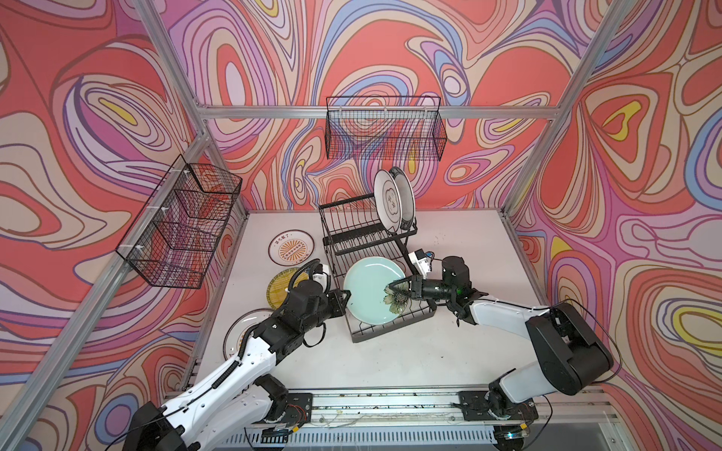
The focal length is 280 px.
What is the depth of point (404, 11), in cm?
74.6
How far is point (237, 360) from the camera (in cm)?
50.0
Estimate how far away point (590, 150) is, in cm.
80.7
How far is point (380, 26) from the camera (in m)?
0.76
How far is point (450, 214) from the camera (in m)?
1.25
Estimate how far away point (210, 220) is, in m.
0.85
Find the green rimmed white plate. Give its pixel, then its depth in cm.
(397, 173), 86.0 cm
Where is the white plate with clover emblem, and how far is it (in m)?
(388, 198), 0.875 m
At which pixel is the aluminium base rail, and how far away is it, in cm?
(408, 419), 74.4 cm
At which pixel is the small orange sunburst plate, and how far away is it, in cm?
(289, 247), 109.6 cm
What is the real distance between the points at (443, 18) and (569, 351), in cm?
85.3
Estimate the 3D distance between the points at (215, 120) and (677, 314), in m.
1.35
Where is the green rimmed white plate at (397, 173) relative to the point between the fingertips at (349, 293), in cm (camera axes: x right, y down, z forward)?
14.8, -36.2, 7.2
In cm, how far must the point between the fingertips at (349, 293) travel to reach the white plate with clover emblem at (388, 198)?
32.1
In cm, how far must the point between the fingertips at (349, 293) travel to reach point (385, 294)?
10.9
